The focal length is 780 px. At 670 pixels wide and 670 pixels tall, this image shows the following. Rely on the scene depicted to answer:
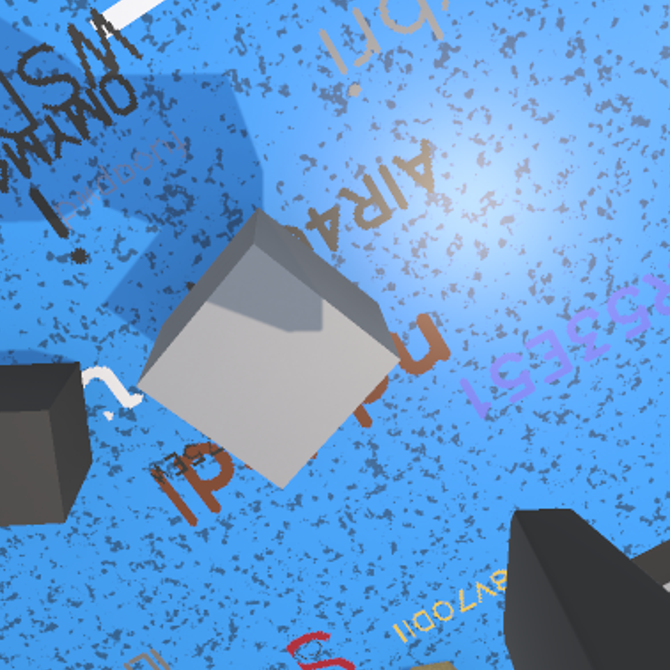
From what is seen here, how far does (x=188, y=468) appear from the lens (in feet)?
0.680

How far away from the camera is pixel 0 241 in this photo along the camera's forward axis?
0.601ft

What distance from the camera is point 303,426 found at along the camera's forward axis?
16.3cm

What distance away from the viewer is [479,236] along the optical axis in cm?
19.1

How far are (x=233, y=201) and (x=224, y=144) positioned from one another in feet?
0.044

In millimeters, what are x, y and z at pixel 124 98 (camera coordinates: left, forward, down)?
(48, 174, -54)

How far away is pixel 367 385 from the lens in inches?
6.33

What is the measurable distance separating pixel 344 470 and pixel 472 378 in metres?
0.042

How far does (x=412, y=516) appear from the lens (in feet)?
0.711

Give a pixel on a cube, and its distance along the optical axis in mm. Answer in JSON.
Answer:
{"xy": [270, 351], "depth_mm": 157}

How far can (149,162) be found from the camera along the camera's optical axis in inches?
7.06

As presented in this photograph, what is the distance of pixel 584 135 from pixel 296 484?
4.49 inches

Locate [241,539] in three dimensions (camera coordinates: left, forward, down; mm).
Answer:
(26, 216, 56)

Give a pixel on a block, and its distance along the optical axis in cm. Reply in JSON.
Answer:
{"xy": [7, 445], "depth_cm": 17.1}

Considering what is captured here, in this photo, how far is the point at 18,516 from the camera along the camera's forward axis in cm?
17.7

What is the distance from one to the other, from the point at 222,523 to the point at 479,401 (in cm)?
7.7
